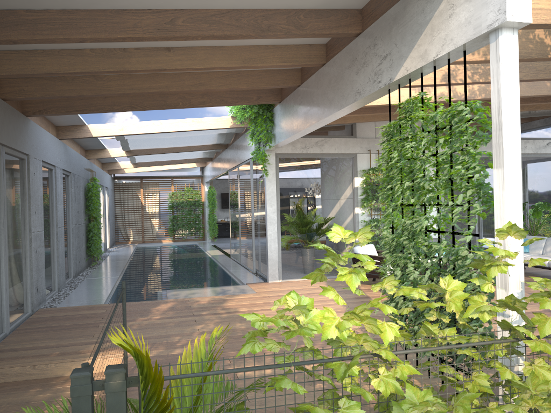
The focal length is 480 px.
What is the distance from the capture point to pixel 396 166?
15.0 feet

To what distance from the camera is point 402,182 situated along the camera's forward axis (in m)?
4.55

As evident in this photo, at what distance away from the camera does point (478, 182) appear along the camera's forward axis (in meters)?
3.48

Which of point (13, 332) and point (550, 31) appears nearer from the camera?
point (550, 31)

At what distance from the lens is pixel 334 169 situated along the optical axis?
10187mm

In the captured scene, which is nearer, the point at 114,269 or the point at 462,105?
the point at 462,105

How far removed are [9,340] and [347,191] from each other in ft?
22.3

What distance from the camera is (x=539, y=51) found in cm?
579

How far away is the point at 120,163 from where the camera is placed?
1836cm

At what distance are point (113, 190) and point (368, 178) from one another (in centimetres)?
1470

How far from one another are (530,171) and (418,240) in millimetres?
8718

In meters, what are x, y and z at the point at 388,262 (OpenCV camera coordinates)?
(1.09, 0.54, 4.60)

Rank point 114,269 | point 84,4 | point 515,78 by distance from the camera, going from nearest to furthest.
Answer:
point 515,78, point 84,4, point 114,269

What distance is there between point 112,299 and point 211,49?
17.2 feet

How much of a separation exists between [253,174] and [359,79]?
6.46 metres

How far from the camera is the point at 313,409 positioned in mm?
2002

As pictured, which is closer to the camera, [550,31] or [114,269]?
[550,31]

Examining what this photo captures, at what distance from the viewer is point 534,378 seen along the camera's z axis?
2216 mm

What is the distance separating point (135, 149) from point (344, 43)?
10152mm

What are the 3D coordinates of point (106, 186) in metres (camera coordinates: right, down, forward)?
(-6.60, -0.77, 18.62)

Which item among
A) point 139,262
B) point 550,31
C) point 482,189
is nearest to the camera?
point 482,189

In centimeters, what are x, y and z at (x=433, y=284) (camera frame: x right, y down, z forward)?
(86, 43, 259)

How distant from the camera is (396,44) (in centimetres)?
437
